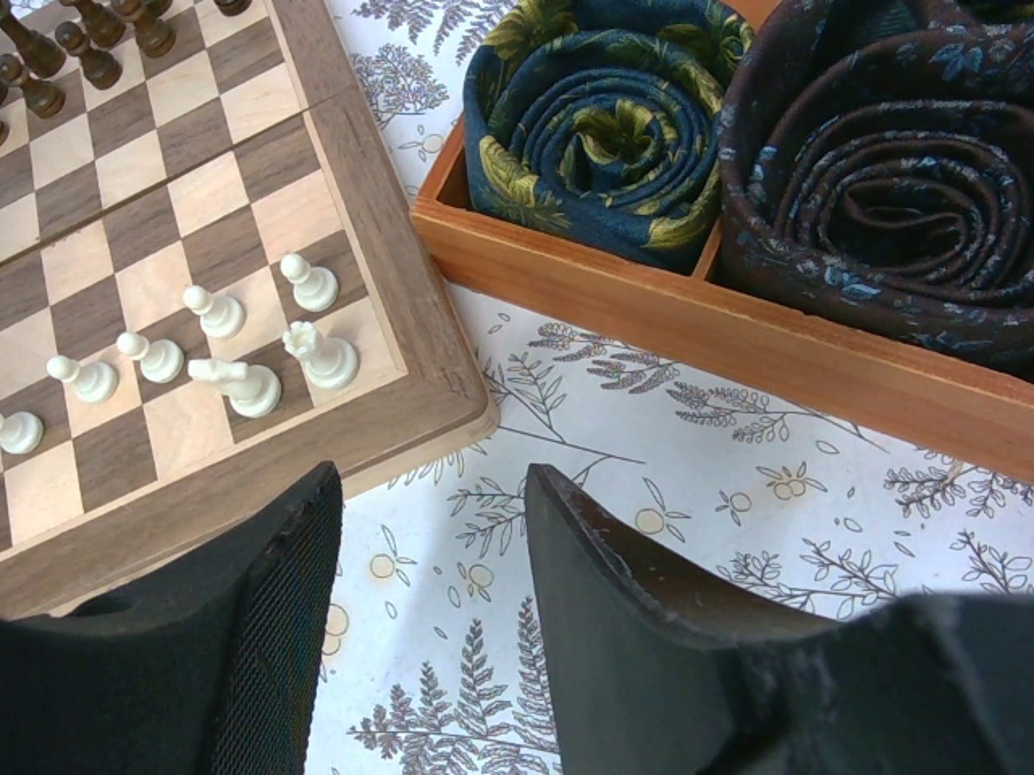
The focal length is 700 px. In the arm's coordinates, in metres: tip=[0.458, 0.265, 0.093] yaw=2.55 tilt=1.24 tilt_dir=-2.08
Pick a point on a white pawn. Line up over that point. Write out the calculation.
White pawn: at (314, 281)
Going straight down, the gripper lands at: (506, 540)
Error right in the picture ≈ -0.056 m
Error up in the picture ≈ 0.085 m
Picture right, in the arm's axes = (cos(yaw), sin(yaw)) = (cos(2.55), sin(2.55)) = (-0.830, 0.558)
Picture up, in the arm's axes = (-sin(yaw), cos(yaw)) = (-0.558, -0.830)
Move = error right × picture right + error up × picture up = -0.056 × (-0.830, 0.558) + 0.085 × (-0.558, -0.830) = (-0.001, -0.102) m
Goal = tip + move = (0.458, 0.265) + (-0.001, -0.102) = (0.457, 0.163) m
Length of the move = √((-0.001)² + (-0.102)²) = 0.102 m
Lined up to begin with (within 0.02 m)? 0.102 ≥ 0.02, so no
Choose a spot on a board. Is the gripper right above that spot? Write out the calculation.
Board: at (133, 205)
Going straight down, the gripper lands at: (506, 540)
Error right in the picture ≈ -0.141 m
Error up in the picture ≈ 0.136 m
Picture right, in the arm's axes = (cos(yaw), sin(yaw)) = (cos(2.55), sin(2.55)) = (-0.830, 0.558)
Picture up, in the arm's axes = (-sin(yaw), cos(yaw)) = (-0.558, -0.830)
Move = error right × picture right + error up × picture up = -0.141 × (-0.830, 0.558) + 0.136 × (-0.558, -0.830) = (0.041, -0.192) m
Goal = tip + move = (0.458, 0.265) + (0.041, -0.192) = (0.499, 0.073) m
Length of the move = √(0.041² + (-0.192)²) = 0.196 m
Lined up (within 0.02 m)? 0.196 ≥ 0.02, so no
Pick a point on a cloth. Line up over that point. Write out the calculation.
Cloth: at (600, 73)
Going straight down, the gripper lands at: (506, 540)
Error right in the picture ≈ 0.044 m
Error up in the picture ≈ 0.138 m
Picture right, in the arm's axes = (cos(yaw), sin(yaw)) = (cos(2.55), sin(2.55)) = (-0.830, 0.558)
Picture up, in the arm's axes = (-sin(yaw), cos(yaw)) = (-0.558, -0.830)
Move = error right × picture right + error up × picture up = 0.044 × (-0.830, 0.558) + 0.138 × (-0.558, -0.830) = (-0.114, -0.090) m
Goal = tip + move = (0.458, 0.265) + (-0.114, -0.090) = (0.344, 0.175) m
Length of the move = √((-0.114)² + (-0.090)²) = 0.145 m
Lined up to begin with (within 0.02 m)? 0.145 ≥ 0.02, so no
